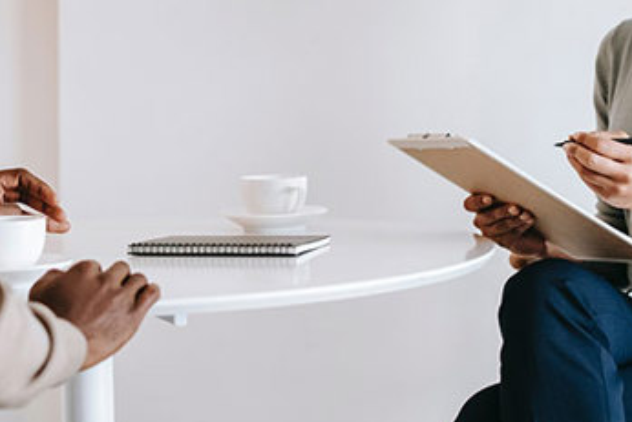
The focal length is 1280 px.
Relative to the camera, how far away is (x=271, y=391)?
244 cm

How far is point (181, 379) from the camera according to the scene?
2442mm

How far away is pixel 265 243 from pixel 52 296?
1.44 ft

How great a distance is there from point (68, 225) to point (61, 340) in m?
0.71

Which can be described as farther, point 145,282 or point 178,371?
point 178,371

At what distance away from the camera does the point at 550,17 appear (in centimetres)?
230

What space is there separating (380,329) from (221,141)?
46 cm

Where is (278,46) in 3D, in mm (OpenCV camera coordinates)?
(-69, -304, 2346)

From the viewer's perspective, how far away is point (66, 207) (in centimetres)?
237

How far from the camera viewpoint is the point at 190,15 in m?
2.35

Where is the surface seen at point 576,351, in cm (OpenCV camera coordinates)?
(30, 16, 149)

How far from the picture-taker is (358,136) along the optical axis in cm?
235

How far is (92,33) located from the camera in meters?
2.36

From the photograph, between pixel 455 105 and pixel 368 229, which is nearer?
pixel 368 229

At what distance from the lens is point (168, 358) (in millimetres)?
2439

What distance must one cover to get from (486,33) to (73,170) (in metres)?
0.80

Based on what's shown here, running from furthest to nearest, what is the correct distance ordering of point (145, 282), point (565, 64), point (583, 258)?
1. point (565, 64)
2. point (583, 258)
3. point (145, 282)

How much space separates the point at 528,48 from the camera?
2.31 meters

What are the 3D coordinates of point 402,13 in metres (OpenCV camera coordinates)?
(0.16, -0.36, 2.32)

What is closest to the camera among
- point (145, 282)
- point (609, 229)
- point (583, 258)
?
point (145, 282)

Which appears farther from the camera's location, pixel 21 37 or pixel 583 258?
pixel 21 37

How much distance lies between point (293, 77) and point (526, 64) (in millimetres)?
427

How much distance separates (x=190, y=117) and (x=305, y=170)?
0.24 m
